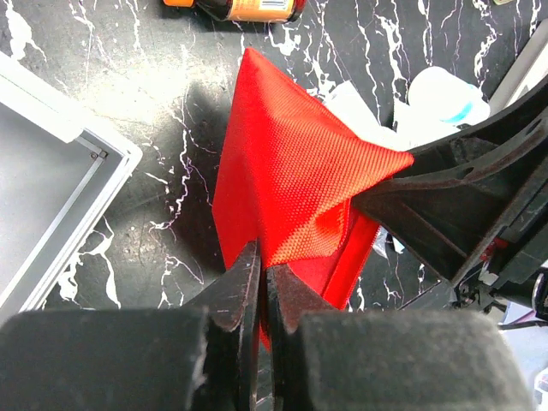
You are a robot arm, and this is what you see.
Q: Can you tell how far pixel 46,97 is from the camera, in mm?
A: 114
Q: Taking pixel 206,32 as the closer one, how much farther is pixel 471,282, in mm?
A: 227
Q: camera-to-pixel 378,22 minus camera-to-pixel 143,133, in mm?
A: 90
Q: Please verify whether the lens is less than 80 mm from pixel 191,319. Return a boolean.
A: True
Q: Compute the depth of pixel 304,26 in camera coordinates. Report lengths in mm.
A: 292
Q: Distance, pixel 471,282 to pixel 206,32, in mm?
A: 473
Q: If you stretched a string from pixel 378,22 straight to pixel 191,319, how long would it be, in mm?
A: 375
